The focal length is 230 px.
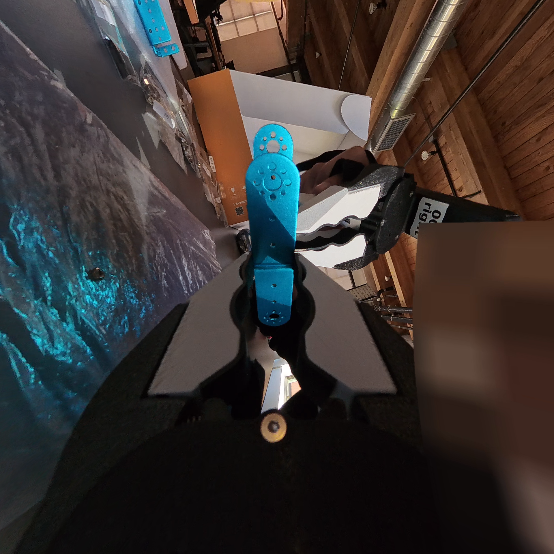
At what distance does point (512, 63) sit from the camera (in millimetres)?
2206

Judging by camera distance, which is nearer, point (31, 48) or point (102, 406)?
point (102, 406)

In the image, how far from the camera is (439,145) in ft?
10.767

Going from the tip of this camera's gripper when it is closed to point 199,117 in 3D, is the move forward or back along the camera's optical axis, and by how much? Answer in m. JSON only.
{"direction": "forward", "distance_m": 0.308}

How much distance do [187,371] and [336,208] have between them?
14.3 centimetres

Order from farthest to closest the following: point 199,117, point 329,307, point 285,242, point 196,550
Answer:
point 199,117
point 285,242
point 329,307
point 196,550

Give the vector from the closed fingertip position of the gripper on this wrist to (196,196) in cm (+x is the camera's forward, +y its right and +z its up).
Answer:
(16.3, -10.9, 9.5)

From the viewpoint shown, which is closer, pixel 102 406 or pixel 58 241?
pixel 102 406

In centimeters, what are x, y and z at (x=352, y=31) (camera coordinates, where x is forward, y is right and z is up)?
(386.9, 125.1, 408.5)

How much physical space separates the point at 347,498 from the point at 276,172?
0.110 m

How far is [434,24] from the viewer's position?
2172 mm

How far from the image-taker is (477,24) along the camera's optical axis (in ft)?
7.966

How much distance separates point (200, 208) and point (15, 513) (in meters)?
0.305

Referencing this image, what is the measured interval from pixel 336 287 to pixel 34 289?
0.114 meters

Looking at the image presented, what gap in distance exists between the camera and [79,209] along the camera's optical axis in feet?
0.366

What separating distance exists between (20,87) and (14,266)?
8.0 centimetres

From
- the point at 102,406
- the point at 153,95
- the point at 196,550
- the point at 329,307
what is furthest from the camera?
the point at 153,95

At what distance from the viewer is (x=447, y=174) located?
320.3 cm

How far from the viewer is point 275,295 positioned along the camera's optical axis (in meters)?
0.159

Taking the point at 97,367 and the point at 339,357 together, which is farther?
the point at 97,367

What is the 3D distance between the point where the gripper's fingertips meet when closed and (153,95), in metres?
0.226

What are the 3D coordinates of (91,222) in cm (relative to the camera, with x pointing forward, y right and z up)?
(11.7, -9.3, 2.7)

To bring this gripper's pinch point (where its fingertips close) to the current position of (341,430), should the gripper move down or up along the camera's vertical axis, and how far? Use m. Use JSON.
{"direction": "down", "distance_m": 0.048}

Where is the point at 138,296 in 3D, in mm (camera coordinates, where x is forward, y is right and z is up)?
(140, -83, -12)

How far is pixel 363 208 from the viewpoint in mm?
187

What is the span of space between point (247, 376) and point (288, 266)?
7.8 centimetres

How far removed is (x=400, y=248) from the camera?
461.5 centimetres
